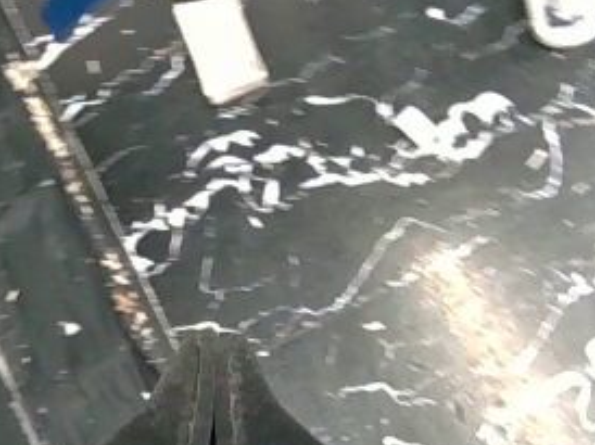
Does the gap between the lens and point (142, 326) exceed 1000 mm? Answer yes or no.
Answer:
No.
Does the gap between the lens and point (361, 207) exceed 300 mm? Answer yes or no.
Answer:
Yes.
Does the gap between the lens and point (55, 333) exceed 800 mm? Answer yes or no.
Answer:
No.
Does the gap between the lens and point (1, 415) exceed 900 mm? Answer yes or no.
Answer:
No.
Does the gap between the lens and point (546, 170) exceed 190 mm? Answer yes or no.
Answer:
Yes.
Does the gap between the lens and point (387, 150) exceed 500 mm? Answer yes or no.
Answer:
No.
